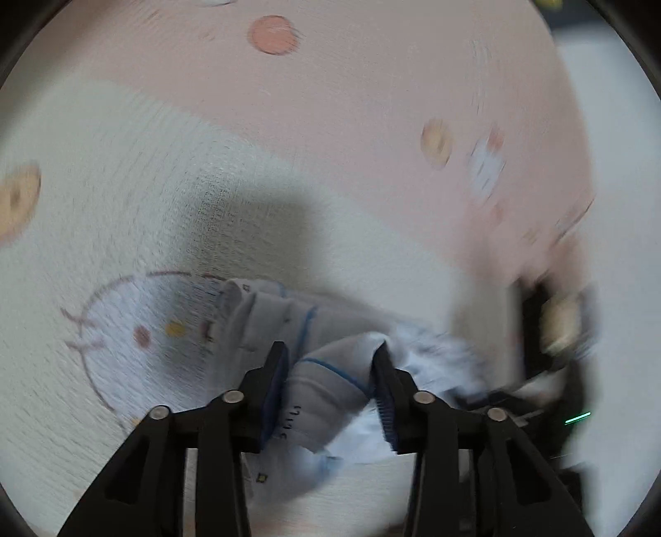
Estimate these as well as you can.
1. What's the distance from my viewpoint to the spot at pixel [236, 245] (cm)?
approx. 19.0 cm
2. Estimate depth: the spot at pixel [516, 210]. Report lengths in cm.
approx. 51.0 cm
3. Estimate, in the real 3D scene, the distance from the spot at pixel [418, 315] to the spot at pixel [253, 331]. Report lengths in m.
approx. 0.213 m
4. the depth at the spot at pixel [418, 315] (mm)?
approx. 301 mm
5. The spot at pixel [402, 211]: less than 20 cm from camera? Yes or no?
no
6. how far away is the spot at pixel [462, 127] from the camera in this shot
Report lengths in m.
approx. 0.332 m
